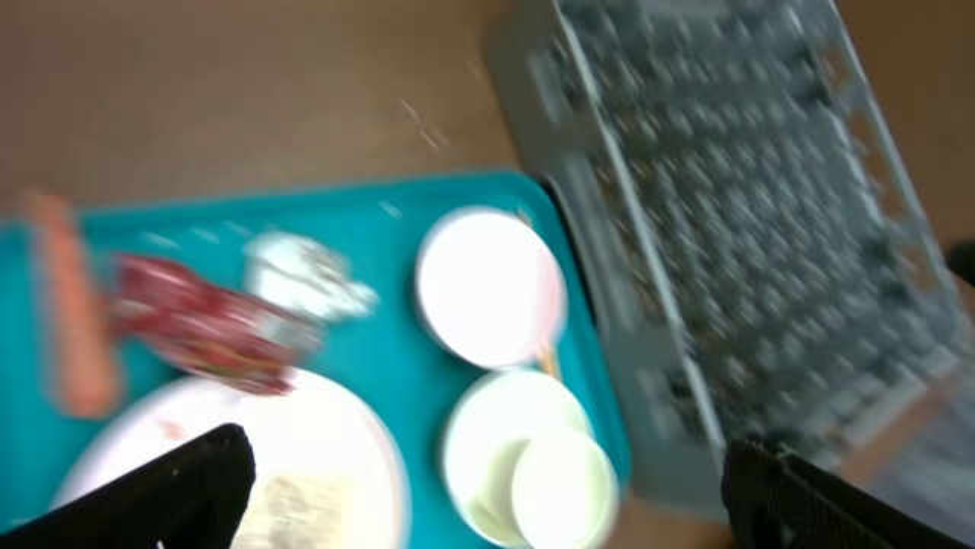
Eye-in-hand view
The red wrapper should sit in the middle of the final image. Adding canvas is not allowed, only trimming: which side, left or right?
right
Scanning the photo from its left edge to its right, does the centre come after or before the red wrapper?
after
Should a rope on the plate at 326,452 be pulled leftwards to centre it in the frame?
no
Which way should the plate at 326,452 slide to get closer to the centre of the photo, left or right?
right
